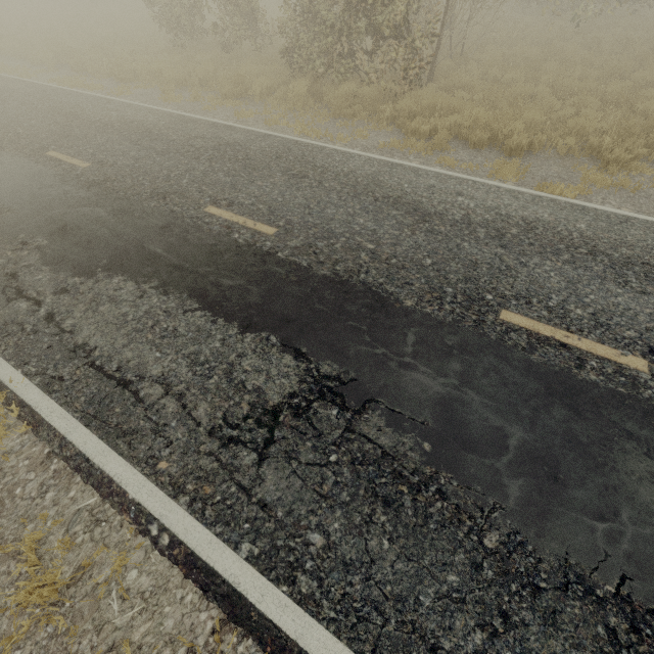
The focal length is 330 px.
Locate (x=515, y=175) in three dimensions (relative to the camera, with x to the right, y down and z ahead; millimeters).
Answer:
(3840, -3091, 6660)

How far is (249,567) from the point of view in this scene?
254 cm

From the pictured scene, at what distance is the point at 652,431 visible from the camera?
3.04 m

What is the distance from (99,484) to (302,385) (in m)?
2.08

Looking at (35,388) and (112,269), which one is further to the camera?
(112,269)

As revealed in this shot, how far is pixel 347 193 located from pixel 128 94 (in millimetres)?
10263

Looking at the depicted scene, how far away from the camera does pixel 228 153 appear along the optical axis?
7.33m

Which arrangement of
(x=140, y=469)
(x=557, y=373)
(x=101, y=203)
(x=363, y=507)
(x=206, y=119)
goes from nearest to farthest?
(x=363, y=507)
(x=140, y=469)
(x=557, y=373)
(x=101, y=203)
(x=206, y=119)

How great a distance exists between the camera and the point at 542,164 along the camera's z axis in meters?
7.23

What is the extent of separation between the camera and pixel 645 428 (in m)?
3.06

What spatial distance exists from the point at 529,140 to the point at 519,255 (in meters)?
4.73

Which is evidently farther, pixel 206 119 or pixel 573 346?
pixel 206 119

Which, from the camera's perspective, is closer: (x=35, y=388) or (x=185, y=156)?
(x=35, y=388)

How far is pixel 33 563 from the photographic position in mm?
2627

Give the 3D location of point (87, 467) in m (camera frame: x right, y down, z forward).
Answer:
(-2.27, 1.33, 3.10)

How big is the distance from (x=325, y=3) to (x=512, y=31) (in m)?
10.3

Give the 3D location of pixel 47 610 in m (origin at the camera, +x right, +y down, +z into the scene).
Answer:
(-2.13, 2.16, 2.49)

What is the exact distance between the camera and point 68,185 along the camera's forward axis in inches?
254

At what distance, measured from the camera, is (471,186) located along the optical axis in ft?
20.6

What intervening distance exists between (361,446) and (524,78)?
43.9ft

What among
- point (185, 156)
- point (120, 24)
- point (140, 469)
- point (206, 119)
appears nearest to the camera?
point (140, 469)

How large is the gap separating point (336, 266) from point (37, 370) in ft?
12.6

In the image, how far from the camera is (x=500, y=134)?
7570 millimetres
